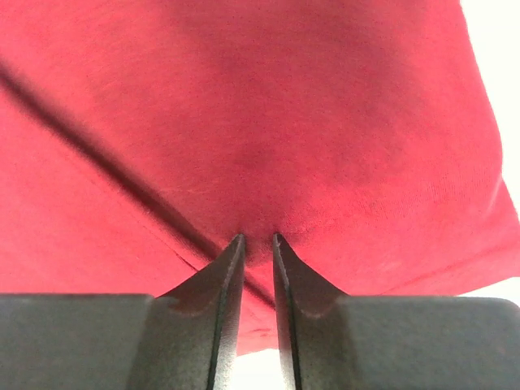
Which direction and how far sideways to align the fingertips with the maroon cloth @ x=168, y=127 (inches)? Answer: 1.3 to the left
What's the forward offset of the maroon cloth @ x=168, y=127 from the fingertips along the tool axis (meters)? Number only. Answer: 0.014
